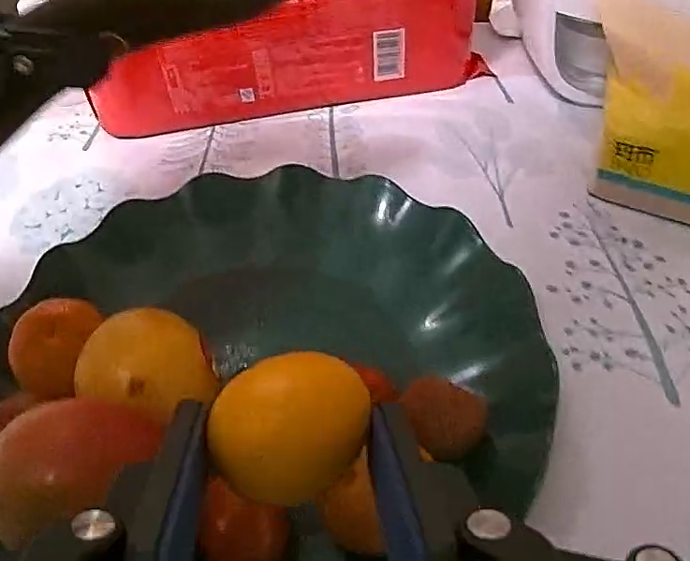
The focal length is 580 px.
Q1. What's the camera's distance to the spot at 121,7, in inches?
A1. 6.5

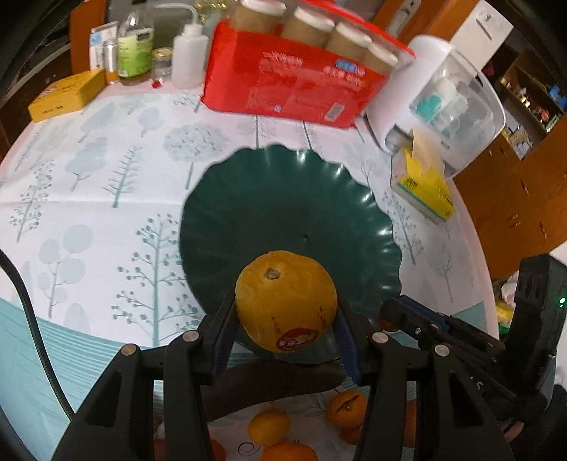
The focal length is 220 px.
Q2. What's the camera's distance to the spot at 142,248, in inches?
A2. 6.8

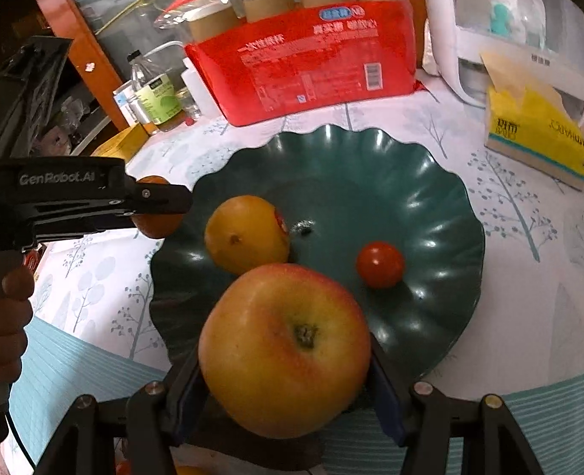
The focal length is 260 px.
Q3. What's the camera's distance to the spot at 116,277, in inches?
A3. 9.3

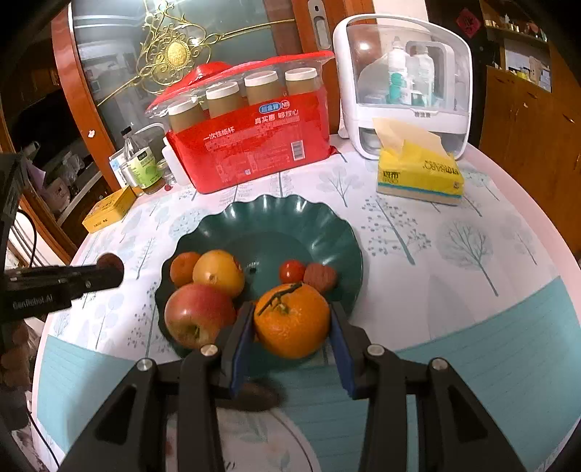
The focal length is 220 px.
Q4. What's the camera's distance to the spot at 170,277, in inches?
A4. 9.2

